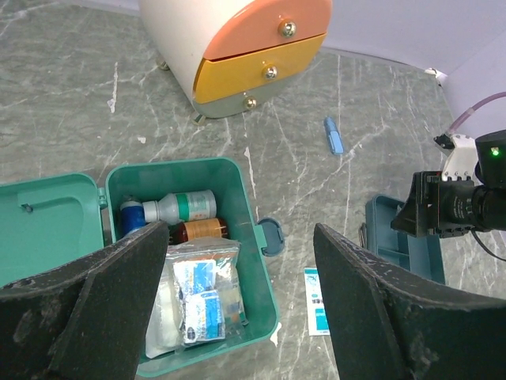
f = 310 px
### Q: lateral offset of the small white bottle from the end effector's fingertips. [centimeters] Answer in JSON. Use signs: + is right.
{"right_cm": -10.3}

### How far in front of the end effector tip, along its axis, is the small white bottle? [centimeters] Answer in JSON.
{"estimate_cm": 17.6}

